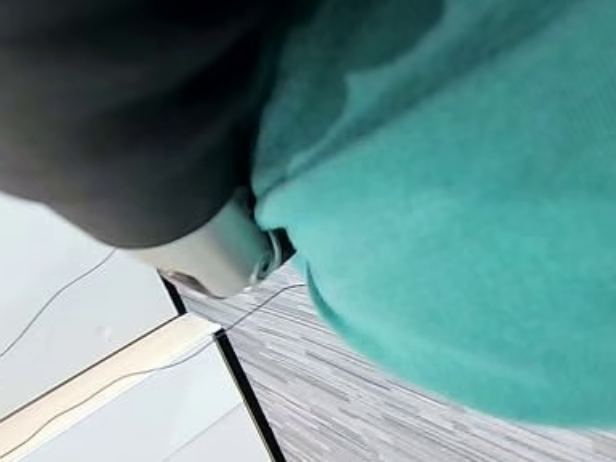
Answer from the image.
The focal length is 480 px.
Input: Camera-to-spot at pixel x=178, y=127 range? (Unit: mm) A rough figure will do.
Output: 92 mm
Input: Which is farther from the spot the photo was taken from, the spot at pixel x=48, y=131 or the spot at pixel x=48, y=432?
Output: The spot at pixel x=48, y=432
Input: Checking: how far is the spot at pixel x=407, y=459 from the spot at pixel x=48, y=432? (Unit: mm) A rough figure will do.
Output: 1143 mm
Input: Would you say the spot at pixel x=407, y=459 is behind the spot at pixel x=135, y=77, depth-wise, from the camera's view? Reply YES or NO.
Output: YES
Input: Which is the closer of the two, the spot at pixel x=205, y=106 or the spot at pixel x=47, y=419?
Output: The spot at pixel x=205, y=106
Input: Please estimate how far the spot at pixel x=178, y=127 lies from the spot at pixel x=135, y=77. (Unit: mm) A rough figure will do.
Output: 14 mm
